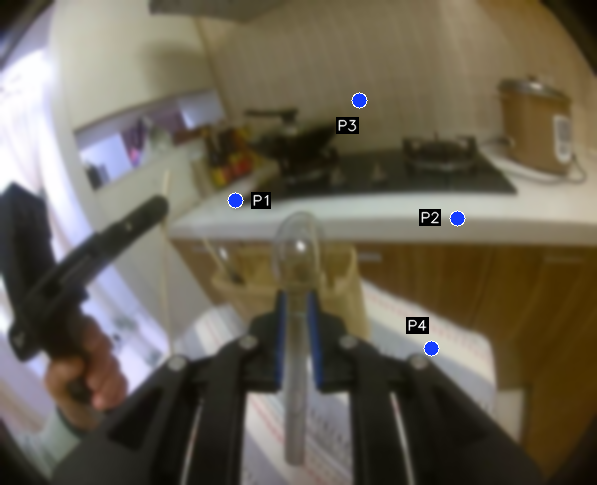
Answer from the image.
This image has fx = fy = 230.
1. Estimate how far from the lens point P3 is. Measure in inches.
29.4
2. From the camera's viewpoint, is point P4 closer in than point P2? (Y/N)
Y
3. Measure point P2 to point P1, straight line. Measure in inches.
24.0
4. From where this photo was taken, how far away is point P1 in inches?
27.5
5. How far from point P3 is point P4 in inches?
33.8
